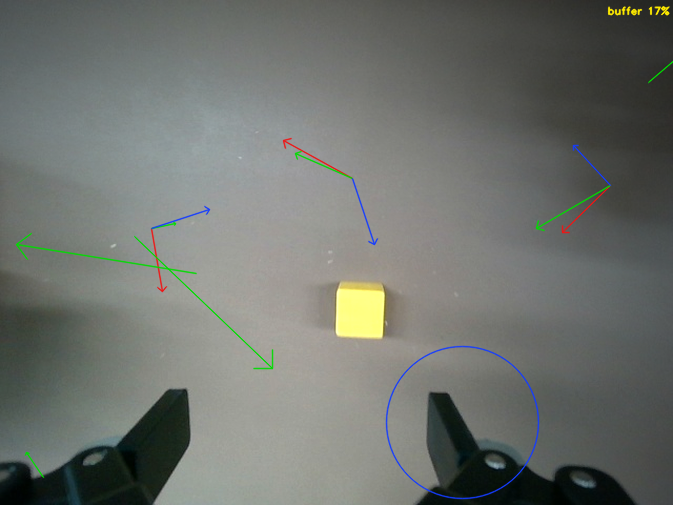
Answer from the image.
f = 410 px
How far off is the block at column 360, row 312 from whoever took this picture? 16.7 inches.
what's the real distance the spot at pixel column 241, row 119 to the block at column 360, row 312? 10.1 inches.
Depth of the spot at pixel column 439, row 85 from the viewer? 17.3 inches.
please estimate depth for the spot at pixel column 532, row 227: 17.6 inches.
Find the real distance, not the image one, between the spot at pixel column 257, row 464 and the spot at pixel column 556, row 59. 22.8 inches.
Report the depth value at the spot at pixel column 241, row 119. 18.2 inches.
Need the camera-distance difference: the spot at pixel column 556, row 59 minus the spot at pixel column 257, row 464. -3.1 inches.
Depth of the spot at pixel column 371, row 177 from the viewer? 18.0 inches.
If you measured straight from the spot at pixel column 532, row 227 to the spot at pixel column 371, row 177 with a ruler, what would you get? 7.3 inches.
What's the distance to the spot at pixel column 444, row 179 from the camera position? 17.7 inches.
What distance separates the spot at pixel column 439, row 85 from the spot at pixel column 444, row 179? 4.0 inches.
